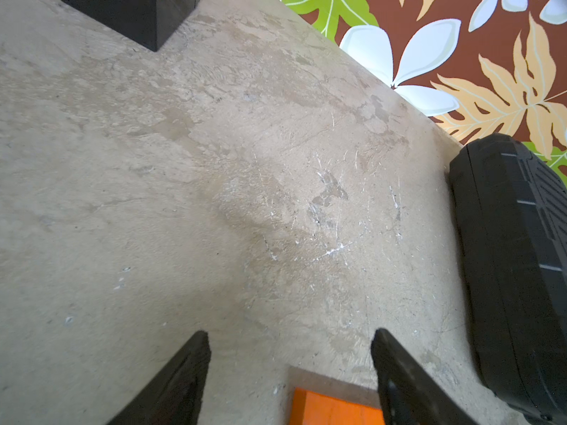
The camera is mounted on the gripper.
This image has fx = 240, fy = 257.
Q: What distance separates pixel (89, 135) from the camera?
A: 15.3 cm.
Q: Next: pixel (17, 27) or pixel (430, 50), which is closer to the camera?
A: Pixel (17, 27).
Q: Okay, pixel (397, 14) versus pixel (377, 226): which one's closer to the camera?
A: Pixel (377, 226).
